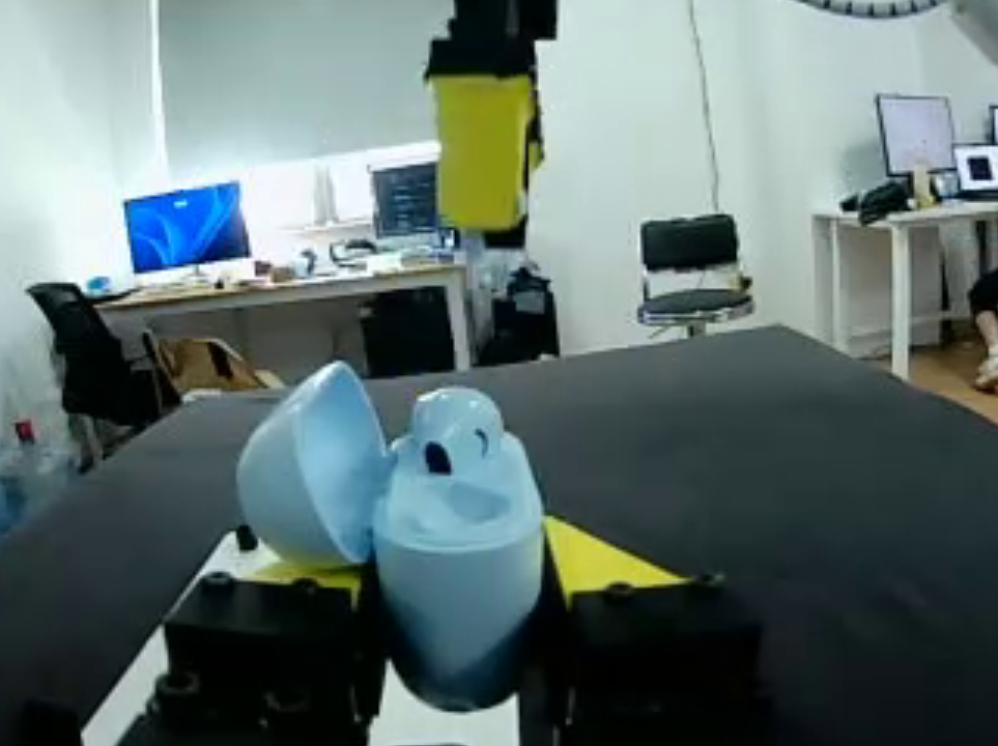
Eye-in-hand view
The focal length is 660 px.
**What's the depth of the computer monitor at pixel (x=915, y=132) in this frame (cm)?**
226.0cm

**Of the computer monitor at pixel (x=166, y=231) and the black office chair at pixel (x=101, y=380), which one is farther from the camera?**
The computer monitor

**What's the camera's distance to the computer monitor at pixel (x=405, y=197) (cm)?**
234.9cm

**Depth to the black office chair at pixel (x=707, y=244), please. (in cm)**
196.6cm

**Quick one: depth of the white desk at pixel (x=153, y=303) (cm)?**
214.8cm

